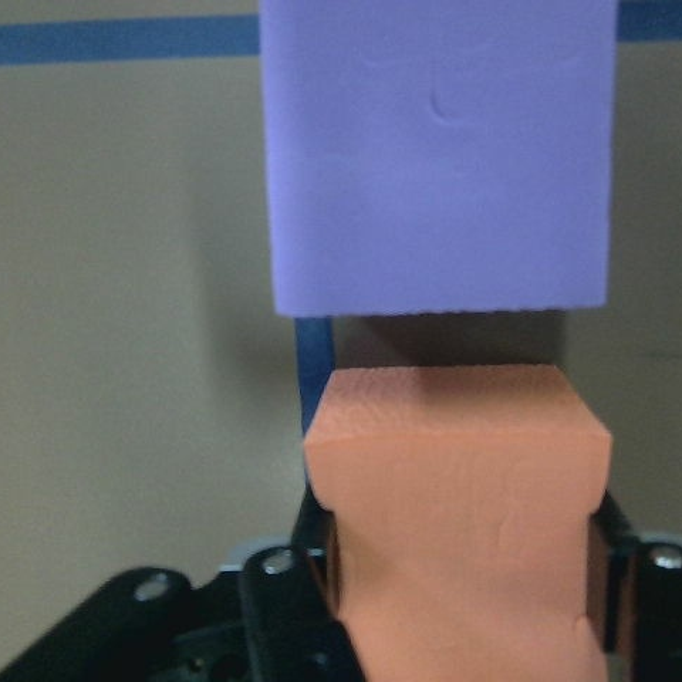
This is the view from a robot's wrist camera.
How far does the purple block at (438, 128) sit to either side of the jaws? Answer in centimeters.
Left: 0.5 centimetres.
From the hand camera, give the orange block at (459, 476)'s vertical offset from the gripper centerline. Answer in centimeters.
Up: 1.6 centimetres.
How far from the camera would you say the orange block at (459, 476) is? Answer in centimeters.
13.4 centimetres.
